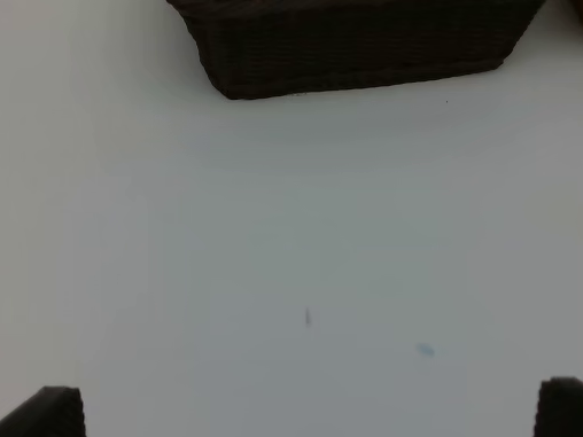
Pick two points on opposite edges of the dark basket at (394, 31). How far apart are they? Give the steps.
Physical span: about 24.5 cm
Edge pixels: (187, 27), (526, 27)
Apparent span = 526 - 187 = 339 px
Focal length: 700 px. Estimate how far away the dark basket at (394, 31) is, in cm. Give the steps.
Distance from the camera = focal length * physical span / apparent span = 700 * 24.5 / 339 = 50.6 cm
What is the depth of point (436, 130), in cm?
51.4
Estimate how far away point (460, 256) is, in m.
0.447
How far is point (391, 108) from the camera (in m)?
0.526
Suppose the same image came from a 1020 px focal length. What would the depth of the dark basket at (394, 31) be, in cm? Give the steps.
Distance from the camera = focal length * physical span / apparent span = 1020 * 24.5 / 339 = 73.7 cm
